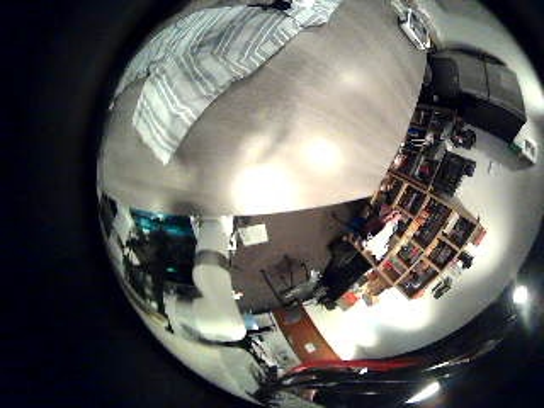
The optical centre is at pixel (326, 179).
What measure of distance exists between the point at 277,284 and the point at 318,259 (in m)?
0.957

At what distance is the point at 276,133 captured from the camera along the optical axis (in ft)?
0.757

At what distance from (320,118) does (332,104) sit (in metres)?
0.043

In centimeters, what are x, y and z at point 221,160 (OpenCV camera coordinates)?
(-19.5, -3.5, 19.4)

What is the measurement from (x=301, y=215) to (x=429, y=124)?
6.847 feet

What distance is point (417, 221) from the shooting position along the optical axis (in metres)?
1.461

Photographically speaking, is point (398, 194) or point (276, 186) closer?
point (276, 186)

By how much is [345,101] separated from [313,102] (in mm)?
86

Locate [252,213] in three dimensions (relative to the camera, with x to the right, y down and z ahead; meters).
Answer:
(-0.177, 0.080, 0.273)

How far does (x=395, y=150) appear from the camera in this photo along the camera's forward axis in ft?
1.579

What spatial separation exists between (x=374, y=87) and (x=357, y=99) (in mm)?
78

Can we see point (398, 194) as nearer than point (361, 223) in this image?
Yes

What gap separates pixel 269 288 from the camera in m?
1.789

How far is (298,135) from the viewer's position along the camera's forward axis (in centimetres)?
25.6

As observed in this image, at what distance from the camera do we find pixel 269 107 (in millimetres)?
202

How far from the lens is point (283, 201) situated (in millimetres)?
306

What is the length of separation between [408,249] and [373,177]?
1.865m

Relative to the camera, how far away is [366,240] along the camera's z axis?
3.946 feet

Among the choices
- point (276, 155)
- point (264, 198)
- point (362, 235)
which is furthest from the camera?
point (362, 235)

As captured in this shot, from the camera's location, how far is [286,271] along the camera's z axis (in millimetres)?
1799

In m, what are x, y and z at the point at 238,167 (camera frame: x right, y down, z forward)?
(-0.170, -0.024, 0.217)

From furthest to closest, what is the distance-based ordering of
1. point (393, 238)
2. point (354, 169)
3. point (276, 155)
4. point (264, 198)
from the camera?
point (393, 238), point (354, 169), point (264, 198), point (276, 155)
